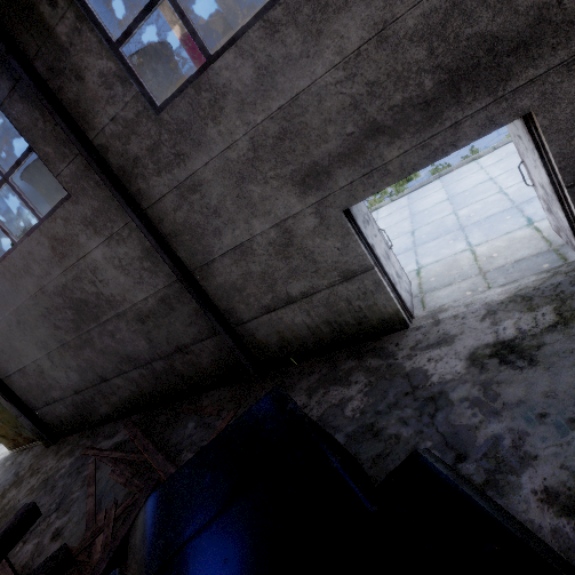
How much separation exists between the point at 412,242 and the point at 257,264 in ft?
14.3

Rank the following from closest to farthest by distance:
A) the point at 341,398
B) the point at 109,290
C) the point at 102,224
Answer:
the point at 341,398
the point at 102,224
the point at 109,290

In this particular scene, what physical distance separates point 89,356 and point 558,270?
9.17 metres

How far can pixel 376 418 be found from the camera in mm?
4883

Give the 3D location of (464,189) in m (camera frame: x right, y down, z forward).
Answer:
(4.46, -2.53, 9.56)

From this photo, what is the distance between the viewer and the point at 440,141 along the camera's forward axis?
4.53 metres

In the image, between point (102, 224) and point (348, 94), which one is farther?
point (102, 224)

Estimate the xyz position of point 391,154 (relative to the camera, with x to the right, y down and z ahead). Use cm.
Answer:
(132, -172, 473)

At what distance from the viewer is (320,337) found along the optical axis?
21.5 ft

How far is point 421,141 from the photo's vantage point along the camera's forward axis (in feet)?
15.0

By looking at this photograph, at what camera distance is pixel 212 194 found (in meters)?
5.58

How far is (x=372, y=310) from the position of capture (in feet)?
19.7

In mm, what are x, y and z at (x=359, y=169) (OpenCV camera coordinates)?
(949, -1594, 4909)

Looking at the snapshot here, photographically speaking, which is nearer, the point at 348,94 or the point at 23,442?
the point at 348,94

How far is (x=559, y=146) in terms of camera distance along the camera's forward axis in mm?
4320

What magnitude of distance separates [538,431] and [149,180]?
587 cm

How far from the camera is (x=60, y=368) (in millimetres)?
9051

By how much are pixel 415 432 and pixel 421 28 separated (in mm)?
4512

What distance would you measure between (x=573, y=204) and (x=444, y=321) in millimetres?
2145

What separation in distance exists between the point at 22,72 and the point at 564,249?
27.7 feet

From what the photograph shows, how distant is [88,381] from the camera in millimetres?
9004

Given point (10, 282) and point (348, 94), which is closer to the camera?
point (348, 94)

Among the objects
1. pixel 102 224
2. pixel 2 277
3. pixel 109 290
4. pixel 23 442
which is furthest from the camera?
pixel 23 442
